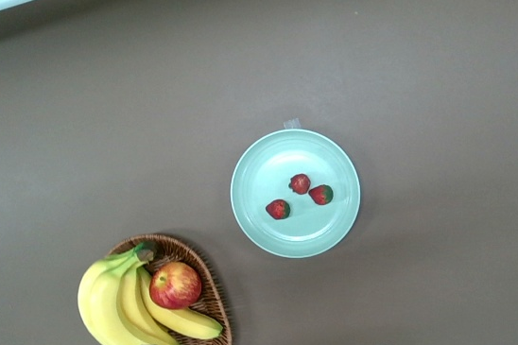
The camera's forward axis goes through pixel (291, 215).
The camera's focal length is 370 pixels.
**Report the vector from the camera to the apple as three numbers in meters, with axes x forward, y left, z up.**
0.552, 0.173, -0.107

